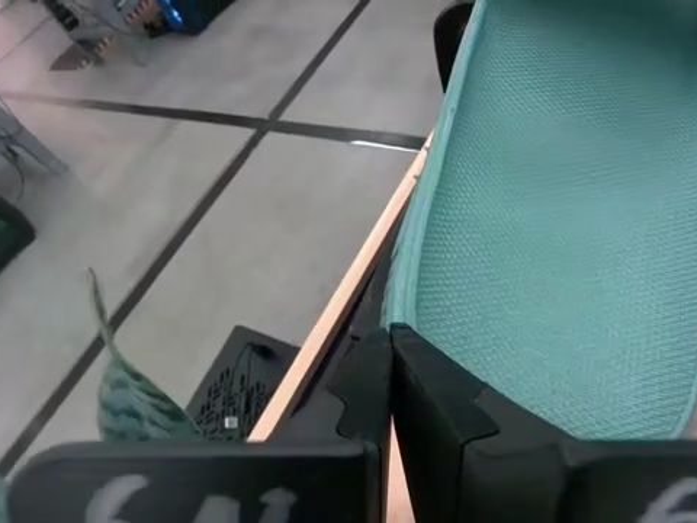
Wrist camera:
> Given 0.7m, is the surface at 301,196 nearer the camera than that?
No
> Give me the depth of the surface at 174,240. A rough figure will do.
Around 1.8m
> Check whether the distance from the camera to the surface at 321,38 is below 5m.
Yes
